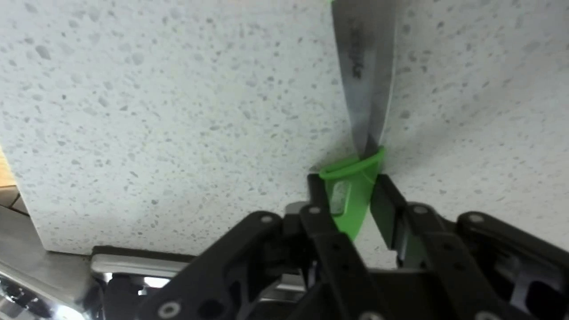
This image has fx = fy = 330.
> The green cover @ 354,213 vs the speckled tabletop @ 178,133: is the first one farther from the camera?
yes
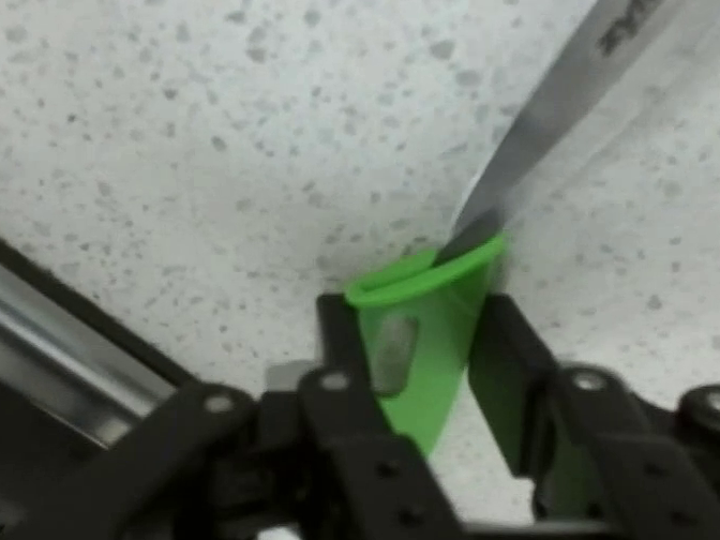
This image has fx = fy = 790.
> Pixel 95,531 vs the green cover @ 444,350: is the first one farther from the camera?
no
